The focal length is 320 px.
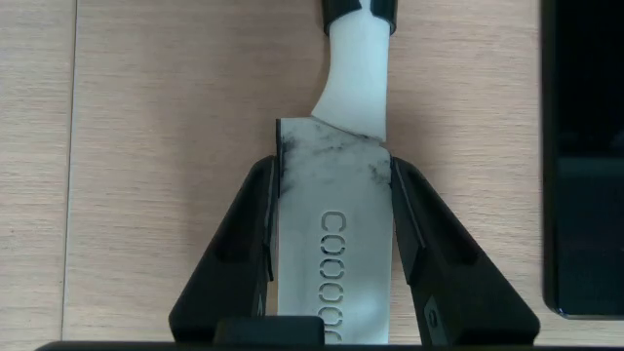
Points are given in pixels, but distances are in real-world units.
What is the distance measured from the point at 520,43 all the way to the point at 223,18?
0.13m

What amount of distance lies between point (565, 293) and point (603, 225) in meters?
0.04

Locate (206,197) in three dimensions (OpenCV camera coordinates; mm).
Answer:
(-44, 10, 136)

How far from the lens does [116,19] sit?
13.7 centimetres

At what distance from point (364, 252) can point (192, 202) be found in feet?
0.24

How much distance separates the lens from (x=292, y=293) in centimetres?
11.8

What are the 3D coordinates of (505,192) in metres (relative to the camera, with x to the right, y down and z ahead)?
(0.088, 0.008, 0.142)

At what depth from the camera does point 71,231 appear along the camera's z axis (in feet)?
0.43

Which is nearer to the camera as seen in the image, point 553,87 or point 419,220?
point 419,220

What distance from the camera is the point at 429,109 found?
14.2 centimetres

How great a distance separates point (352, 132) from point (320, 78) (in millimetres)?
33

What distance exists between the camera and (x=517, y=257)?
0.14 metres

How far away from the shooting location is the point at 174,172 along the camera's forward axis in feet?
0.45

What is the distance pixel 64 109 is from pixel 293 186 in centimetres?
10.5

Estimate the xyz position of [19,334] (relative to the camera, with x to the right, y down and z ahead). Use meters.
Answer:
(-0.119, 0.066, 0.130)

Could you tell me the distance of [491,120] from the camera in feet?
0.47

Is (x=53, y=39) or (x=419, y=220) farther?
(x=53, y=39)

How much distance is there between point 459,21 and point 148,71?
140 mm

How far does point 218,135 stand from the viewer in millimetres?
137

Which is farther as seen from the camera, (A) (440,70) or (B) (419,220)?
(A) (440,70)

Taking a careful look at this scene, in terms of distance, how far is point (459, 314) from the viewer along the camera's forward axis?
0.07m
